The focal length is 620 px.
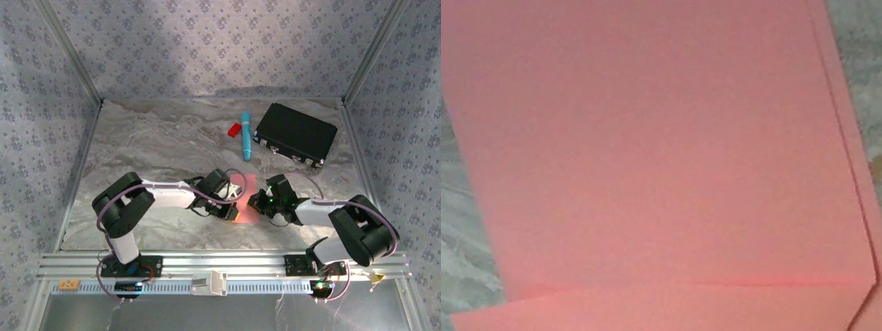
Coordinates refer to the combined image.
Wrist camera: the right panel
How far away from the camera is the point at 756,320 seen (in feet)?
0.265

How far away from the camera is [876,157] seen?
0.063 m

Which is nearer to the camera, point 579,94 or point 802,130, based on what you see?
point 802,130

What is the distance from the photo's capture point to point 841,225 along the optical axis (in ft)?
0.221

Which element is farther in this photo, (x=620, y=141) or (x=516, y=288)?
(x=516, y=288)

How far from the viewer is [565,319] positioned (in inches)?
4.90

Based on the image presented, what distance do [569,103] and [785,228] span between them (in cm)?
4.6

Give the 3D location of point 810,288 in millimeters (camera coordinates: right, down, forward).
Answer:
(18, 15, 72)

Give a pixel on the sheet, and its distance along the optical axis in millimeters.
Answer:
[650, 92], 87 millimeters

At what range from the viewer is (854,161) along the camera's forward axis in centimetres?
6.5

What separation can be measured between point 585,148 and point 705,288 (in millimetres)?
32

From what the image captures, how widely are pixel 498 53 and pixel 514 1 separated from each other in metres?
0.012

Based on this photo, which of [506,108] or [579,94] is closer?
[579,94]

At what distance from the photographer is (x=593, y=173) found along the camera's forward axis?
10.3cm

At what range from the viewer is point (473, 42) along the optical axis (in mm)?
126

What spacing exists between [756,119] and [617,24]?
1.10 inches

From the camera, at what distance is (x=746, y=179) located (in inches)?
3.02

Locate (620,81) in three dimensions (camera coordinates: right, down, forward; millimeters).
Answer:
(-6, -12, 92)
